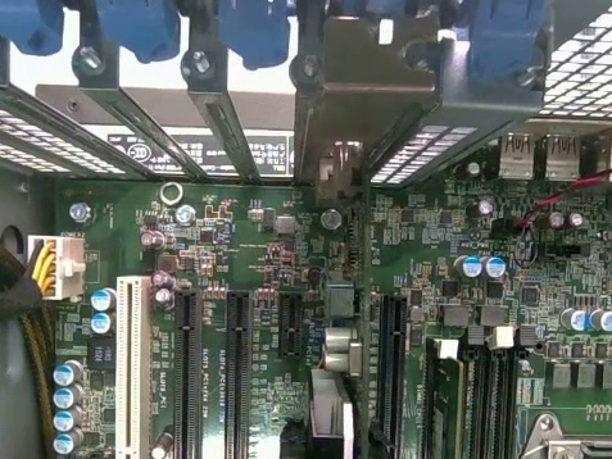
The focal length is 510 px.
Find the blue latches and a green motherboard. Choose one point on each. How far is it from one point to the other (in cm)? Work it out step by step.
Blue latches: at (252, 9), depth ~ 8.2 cm
Green motherboard: at (436, 228), depth ~ 20.6 cm
Offset in the image plane ~ 6.5 cm
Depth offset = 20.6 - 8.2 = 12.4 cm
Straight-line distance = sqrt(offset in the image plane**2 + depth offset**2) = sqrt(6.5**2 + 12.4**2) = 14.0 cm
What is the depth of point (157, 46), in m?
0.087
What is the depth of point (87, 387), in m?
0.202
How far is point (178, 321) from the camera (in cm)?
20.1
